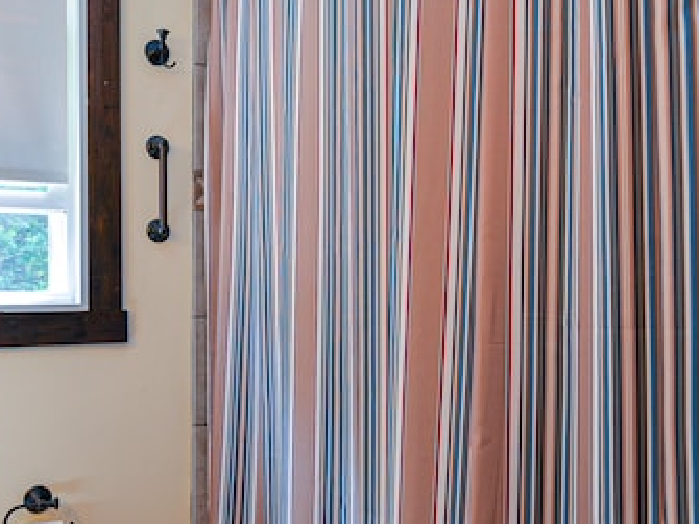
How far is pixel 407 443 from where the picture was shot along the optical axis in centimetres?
97

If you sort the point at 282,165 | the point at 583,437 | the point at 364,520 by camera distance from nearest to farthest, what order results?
1. the point at 583,437
2. the point at 364,520
3. the point at 282,165

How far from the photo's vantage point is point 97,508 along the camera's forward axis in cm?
162

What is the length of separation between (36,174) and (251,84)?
22.8 inches

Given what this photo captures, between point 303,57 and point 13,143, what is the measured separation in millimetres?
769

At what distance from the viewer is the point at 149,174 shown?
5.62 feet

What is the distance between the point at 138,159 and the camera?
1700 millimetres

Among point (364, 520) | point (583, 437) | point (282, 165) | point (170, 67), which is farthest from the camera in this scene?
point (170, 67)

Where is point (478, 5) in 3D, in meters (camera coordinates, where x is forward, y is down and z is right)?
(0.91, -0.34, 0.16)

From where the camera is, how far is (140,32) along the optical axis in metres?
1.71

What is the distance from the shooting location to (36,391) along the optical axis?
1.55m

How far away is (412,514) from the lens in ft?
3.16

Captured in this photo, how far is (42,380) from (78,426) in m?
0.15

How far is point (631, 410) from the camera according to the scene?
0.74 meters

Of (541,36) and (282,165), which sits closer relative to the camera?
(541,36)

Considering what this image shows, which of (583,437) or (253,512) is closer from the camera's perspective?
(583,437)

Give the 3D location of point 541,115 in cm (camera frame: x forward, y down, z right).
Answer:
(84, -17, 23)

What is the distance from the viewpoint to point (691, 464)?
690mm

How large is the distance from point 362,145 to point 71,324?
2.95ft

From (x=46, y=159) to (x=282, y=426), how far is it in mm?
888

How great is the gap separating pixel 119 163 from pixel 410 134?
0.94m

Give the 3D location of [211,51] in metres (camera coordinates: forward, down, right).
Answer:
(1.76, -0.56, -0.37)

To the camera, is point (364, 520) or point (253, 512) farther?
point (253, 512)
